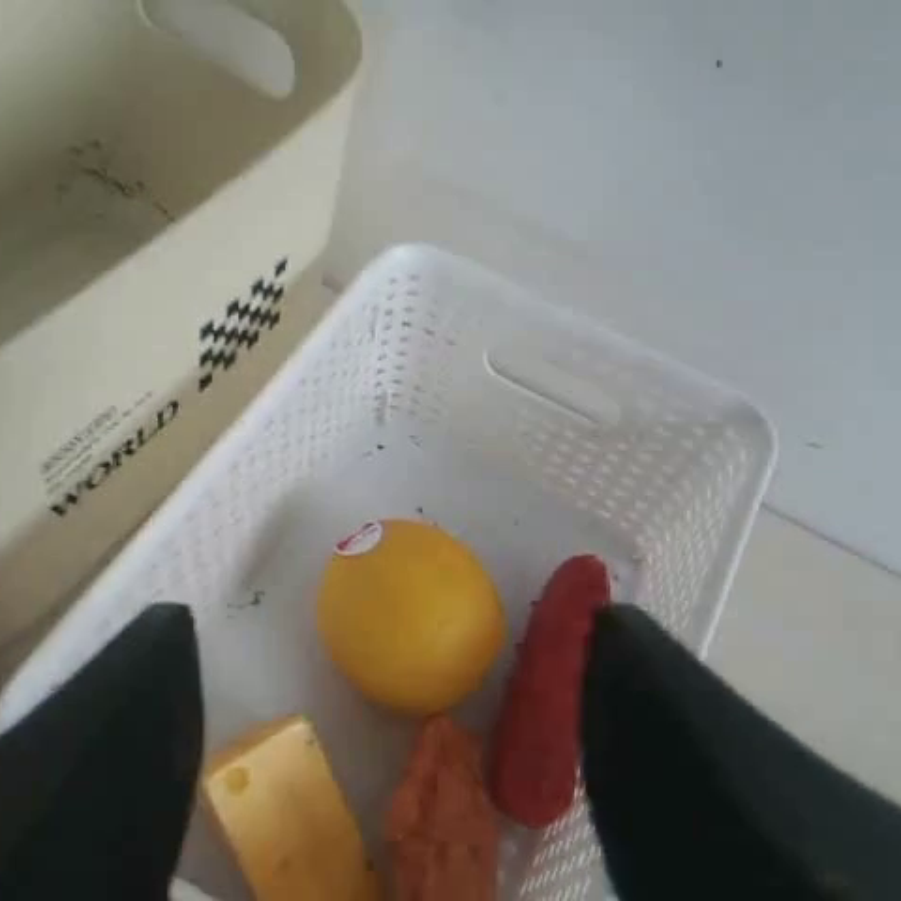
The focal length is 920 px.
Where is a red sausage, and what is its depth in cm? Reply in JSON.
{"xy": [549, 686], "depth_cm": 28.7}
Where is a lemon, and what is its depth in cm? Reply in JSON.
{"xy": [408, 614], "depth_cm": 27.7}
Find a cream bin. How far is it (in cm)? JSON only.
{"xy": [17, 282], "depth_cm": 40.2}
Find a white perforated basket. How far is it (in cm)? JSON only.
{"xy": [637, 432], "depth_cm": 32.8}
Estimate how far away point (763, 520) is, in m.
0.38
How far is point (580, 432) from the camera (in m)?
0.34
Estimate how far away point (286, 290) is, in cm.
32.6
